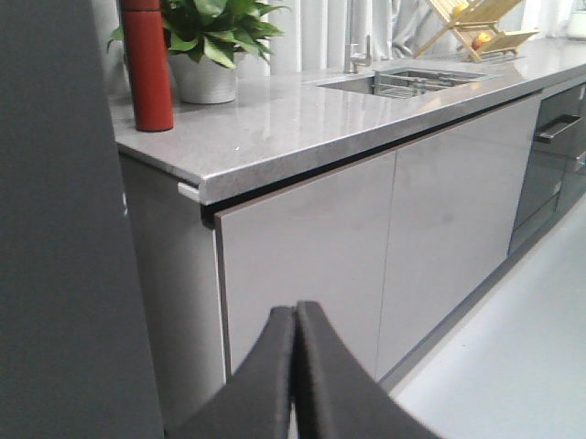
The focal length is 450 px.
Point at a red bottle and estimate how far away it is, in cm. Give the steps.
Location: (147, 63)
Opposite edges: (127, 67), (167, 62)
Size in pixels = √((167 - 127)² + (67 - 62)²) = 40 px
True size ≈ 7.0 cm
Depth = focal length · true size / size in pixels = 450 · 7.0 / 40 = 78.8 cm
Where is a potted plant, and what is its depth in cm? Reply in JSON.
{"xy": [206, 36], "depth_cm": 96.5}
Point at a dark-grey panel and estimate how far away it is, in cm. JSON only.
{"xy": [54, 229], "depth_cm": 45.8}
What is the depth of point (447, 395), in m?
1.493
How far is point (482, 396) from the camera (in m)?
1.490
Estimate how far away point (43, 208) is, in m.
0.450
